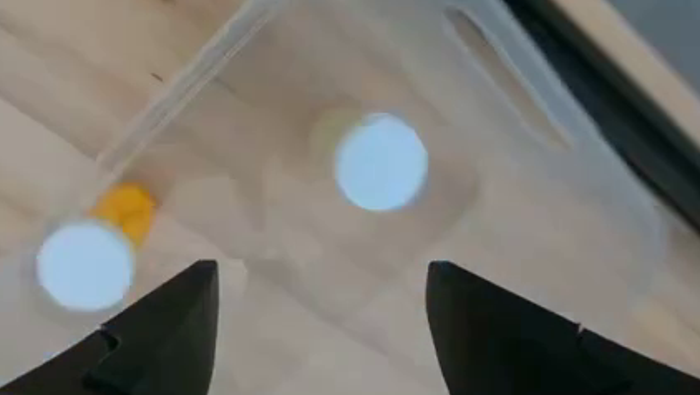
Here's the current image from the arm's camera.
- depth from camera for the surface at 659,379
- 6.6 cm
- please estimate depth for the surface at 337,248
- 23.3 cm
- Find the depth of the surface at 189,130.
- 20.4 cm
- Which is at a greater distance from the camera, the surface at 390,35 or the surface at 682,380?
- The surface at 390,35
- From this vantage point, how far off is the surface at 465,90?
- 22.6 cm
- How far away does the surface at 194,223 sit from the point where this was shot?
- 21.5 cm
